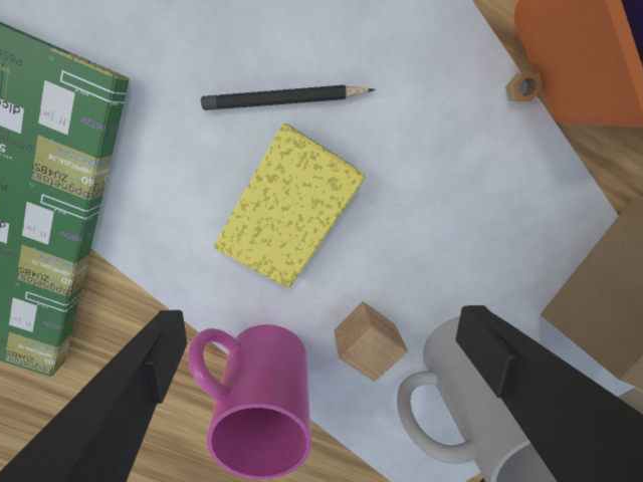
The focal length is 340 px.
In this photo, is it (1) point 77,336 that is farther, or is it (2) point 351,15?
(1) point 77,336

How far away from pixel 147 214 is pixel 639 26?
0.313 meters

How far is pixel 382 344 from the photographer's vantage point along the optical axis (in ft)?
0.822

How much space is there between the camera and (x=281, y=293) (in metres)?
0.270

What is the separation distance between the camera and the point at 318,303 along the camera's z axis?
27.6cm

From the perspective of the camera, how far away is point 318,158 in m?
0.210

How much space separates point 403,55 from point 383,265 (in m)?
0.144

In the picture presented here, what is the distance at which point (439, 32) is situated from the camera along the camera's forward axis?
21.4 cm

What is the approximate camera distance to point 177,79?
8.24 inches

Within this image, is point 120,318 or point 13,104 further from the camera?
point 120,318

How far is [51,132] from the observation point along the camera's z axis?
197 mm

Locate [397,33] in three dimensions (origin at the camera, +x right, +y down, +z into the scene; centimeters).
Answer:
(4.5, -12.6, 21.2)

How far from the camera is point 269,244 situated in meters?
0.228

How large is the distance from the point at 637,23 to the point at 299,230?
21.3 centimetres

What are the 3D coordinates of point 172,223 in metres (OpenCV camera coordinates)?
(-0.112, -0.013, 0.242)

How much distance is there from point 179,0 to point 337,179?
0.142 m

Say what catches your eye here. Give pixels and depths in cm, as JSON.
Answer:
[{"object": "nut", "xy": [530, 90], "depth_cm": 22.7}, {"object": "mug", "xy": [256, 382], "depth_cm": 21.9}, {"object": "pencil", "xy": [281, 96], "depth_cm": 21.1}, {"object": "block", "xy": [369, 341], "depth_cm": 24.9}, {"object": "sponge", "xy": [288, 207], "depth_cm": 22.0}]
